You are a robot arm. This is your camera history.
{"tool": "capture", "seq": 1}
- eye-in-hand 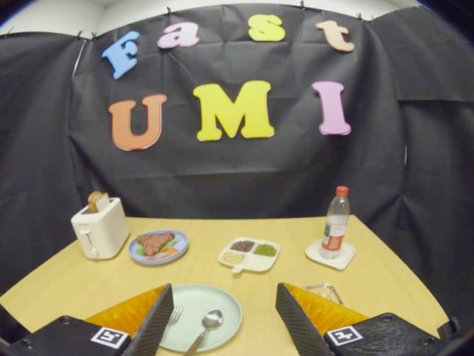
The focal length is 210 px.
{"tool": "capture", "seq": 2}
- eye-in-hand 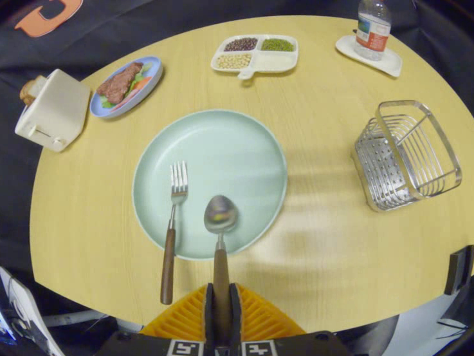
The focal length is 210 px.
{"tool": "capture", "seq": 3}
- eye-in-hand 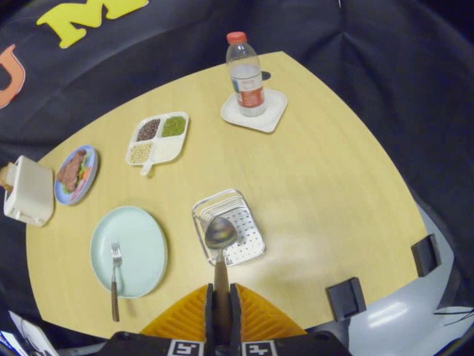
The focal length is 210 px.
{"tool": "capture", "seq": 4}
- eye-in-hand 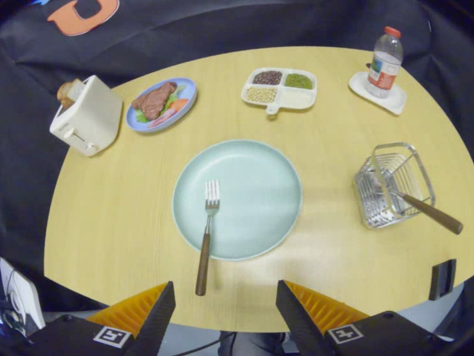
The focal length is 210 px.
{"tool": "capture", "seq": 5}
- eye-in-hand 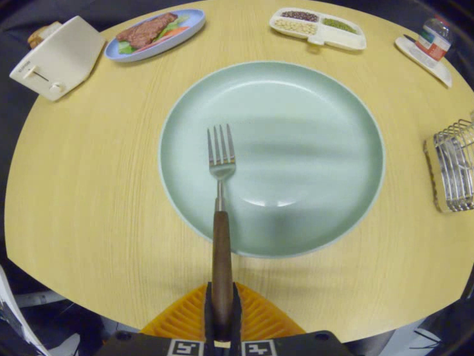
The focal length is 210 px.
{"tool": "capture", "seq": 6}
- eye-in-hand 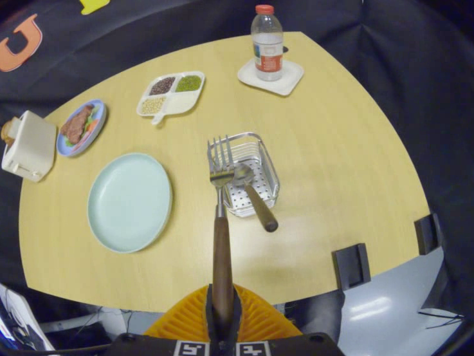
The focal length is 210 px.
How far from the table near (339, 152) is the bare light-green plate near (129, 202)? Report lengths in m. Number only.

0.401

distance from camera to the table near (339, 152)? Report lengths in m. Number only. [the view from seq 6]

0.339

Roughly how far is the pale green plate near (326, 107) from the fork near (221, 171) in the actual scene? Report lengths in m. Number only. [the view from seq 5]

0.129

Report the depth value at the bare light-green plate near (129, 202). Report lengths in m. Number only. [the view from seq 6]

0.351

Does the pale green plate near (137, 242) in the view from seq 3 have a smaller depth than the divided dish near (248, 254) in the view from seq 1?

Yes

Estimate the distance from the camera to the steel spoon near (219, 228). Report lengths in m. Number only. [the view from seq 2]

0.214

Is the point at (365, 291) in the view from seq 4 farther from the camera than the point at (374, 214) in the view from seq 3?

No

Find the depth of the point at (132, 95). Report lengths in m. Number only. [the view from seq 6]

0.491

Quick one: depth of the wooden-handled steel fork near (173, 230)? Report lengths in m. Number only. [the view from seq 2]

0.213

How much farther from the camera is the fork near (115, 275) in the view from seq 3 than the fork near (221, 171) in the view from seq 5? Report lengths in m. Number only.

0.145

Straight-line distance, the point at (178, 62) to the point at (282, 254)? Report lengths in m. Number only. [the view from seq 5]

0.298

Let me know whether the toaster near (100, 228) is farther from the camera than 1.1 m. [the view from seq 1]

No

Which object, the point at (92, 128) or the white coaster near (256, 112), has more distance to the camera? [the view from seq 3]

point at (92, 128)

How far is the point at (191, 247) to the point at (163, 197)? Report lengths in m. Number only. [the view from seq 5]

0.060

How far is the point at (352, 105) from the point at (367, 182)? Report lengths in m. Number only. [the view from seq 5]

0.085

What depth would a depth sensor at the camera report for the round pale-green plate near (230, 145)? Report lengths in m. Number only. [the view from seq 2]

0.264

